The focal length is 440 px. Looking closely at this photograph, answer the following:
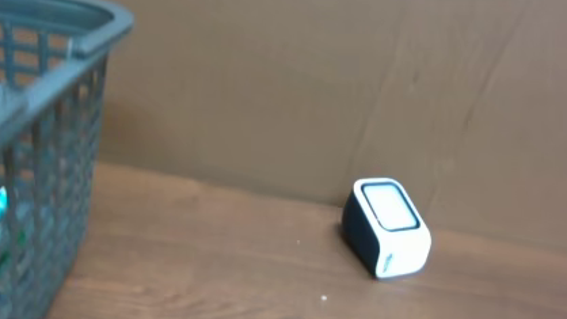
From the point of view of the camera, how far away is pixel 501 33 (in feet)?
2.049

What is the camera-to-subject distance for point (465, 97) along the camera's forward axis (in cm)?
66.5

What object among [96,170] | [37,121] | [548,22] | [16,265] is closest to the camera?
[37,121]

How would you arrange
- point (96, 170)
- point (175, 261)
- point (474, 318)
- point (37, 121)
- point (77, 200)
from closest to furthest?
point (37, 121) → point (77, 200) → point (175, 261) → point (474, 318) → point (96, 170)

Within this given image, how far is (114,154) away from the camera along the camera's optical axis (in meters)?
0.711

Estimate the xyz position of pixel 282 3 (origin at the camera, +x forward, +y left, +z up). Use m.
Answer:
(0.607, 0.002, 0.208)

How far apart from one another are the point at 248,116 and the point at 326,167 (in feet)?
0.494

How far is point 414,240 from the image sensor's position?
598 millimetres

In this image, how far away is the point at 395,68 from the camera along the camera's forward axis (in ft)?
2.120

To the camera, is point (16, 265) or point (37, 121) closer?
point (37, 121)

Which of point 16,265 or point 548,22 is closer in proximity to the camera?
point 16,265

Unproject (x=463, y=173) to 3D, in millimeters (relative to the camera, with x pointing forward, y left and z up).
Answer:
(722, -285, -23)

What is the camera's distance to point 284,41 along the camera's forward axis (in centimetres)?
63.0

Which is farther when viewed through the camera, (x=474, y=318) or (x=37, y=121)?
(x=474, y=318)

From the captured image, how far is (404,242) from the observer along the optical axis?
1.935ft

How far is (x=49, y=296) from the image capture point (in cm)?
38.6

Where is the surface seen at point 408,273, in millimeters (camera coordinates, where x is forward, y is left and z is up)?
(623, -175, -161)

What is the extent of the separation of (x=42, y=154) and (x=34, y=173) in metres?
0.014

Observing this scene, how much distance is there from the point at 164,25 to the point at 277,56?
0.537ft

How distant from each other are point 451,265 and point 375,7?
387 millimetres

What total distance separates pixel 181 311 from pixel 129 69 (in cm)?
36.9

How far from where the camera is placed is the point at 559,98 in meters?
0.665

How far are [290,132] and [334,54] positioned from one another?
0.132 m
